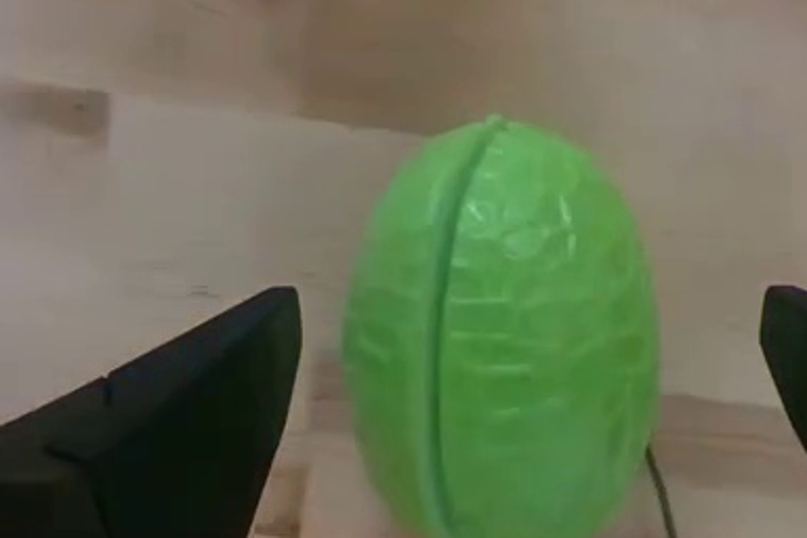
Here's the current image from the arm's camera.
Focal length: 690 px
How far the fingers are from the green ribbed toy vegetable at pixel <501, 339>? 1.8 cm
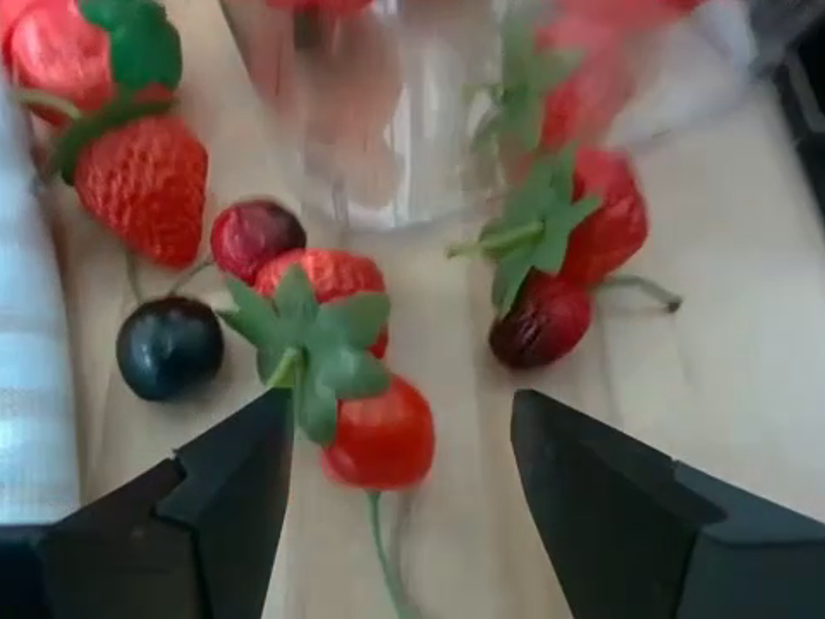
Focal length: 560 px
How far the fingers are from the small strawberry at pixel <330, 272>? 3.2 cm
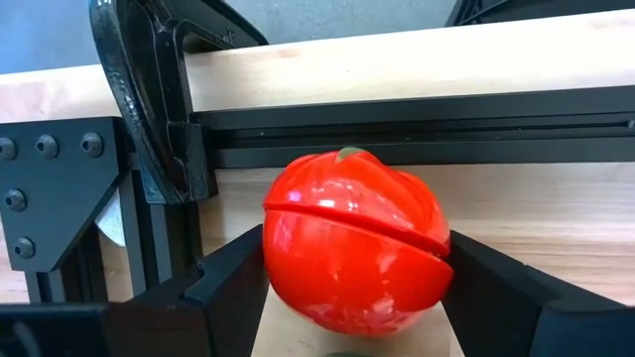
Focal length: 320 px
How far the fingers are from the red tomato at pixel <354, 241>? 3.5 cm
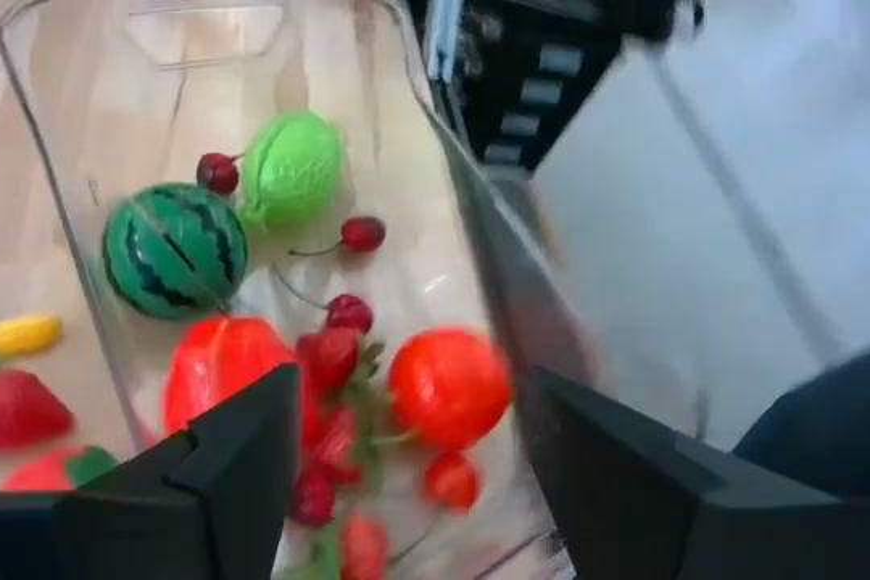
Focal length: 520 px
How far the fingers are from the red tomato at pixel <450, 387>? 11.6 cm
